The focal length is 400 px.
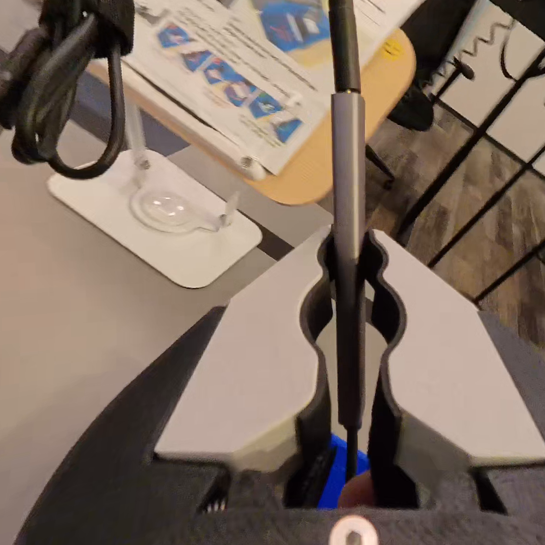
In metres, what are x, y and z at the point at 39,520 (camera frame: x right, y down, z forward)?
(-0.031, 0.034, 0.063)

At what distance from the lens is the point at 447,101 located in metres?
3.957

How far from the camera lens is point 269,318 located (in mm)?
93

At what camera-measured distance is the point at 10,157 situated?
542 millimetres

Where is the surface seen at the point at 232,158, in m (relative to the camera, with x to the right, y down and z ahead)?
(-0.032, -0.111, 0.398)

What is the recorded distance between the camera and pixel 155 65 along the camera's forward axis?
1.396 feet

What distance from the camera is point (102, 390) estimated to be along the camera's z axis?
0.397 m

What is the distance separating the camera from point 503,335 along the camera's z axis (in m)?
0.078

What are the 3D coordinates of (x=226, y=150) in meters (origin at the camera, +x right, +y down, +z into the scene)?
(-0.037, -0.118, 0.397)

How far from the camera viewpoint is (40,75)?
0.146 meters

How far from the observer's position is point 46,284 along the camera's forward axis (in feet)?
1.473

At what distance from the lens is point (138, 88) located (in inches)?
16.15
